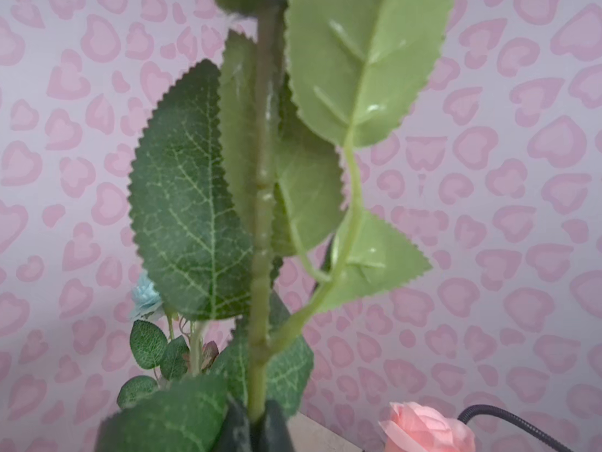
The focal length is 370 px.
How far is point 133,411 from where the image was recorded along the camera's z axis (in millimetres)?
72

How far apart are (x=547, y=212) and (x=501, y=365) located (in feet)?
0.88

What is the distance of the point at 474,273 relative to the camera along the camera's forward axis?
0.72 meters

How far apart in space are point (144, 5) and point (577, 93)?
0.72 meters

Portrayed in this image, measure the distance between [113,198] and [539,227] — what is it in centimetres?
72.9

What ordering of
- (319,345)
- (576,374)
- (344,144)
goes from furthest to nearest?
(319,345) → (576,374) → (344,144)

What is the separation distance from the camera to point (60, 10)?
20.21 inches

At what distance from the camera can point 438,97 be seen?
707 millimetres

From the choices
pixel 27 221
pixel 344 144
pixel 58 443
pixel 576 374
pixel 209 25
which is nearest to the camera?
pixel 344 144

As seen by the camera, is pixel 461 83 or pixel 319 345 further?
pixel 319 345

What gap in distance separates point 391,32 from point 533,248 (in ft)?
2.33

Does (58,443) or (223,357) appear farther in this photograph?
(58,443)

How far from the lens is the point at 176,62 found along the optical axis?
69.0 cm

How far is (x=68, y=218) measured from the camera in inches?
22.21

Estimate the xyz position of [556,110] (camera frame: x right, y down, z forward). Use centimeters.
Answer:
(39.3, -17.1, 62.4)

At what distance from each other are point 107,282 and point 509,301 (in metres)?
0.72

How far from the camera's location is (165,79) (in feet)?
2.22

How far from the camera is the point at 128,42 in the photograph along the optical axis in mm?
607

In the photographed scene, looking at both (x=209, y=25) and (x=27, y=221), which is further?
(x=209, y=25)

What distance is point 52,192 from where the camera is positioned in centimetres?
53.9

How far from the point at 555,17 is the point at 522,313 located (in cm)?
44.9

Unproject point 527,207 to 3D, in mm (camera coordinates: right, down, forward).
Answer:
(371, -31, 664)

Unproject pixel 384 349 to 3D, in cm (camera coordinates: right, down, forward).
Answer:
(17.5, 25.1, 84.5)
